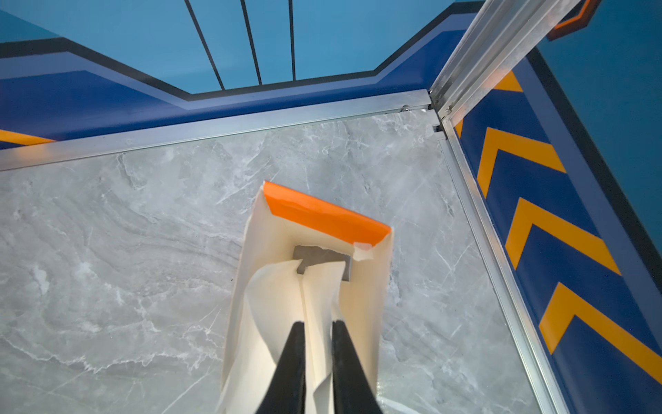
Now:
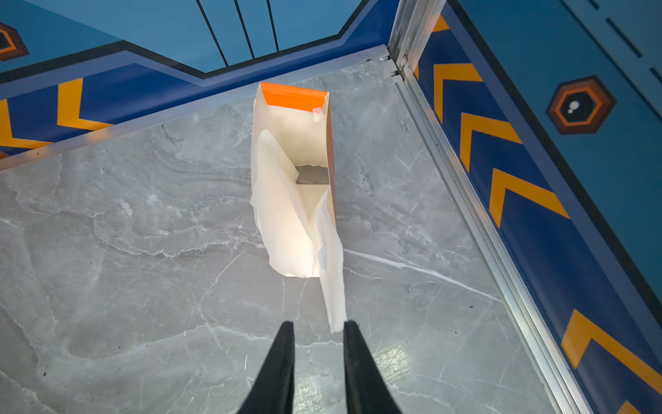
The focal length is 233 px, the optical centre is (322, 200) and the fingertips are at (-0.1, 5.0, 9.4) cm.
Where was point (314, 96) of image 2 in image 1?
[362, 227]
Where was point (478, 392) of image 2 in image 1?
out of view
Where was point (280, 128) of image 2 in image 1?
[287, 235]
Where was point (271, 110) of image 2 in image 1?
[275, 218]
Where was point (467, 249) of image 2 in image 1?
[525, 406]
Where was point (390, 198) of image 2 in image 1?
[424, 311]
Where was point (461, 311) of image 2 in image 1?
out of view
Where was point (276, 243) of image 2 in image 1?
out of view
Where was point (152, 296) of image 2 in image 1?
out of view
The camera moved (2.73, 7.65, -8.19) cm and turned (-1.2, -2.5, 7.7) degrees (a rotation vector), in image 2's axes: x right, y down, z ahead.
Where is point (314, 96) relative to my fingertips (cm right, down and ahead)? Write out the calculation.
Match in image 1: (362, 227)
Lens distortion: small
With the camera's turn undone = (362, 227) rotated by (1.2, 2.5, -7.7) degrees = (375, 216)
Shift in y = 216 - 96 = 120 px
Pixels from centre = 216 - 200 = 16 px
Depth = (focal length * move down - pixels from centre * move ahead) / shift = (233 * 7.65 - 16 * (-8.19)) / 120 = (1782.45 - (-131.04)) / 120 = 1913.49 / 120 = 15.9 cm
Right of the camera ~ -0.5 cm
Down from the camera ~ -6.6 cm
Offset = (right, down, depth) - fingertips = (-0.5, -6.6, 15.9) - (-0.1, 5.0, 9.4) = (-0.4, -11.6, 6.5) cm
Between the fingers? no
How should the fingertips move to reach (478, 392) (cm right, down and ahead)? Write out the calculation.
Match in image 1: out of view, so can't triangulate
Estimated depth ~ 23.0 cm
Right of the camera ~ 15.4 cm
Down from the camera ~ 17.9 cm
Offset = (right, down, depth) - fingertips = (15.4, 17.9, 23.0) - (-0.1, 5.0, 9.4) = (15.5, 12.9, 13.6) cm
Between the fingers? no
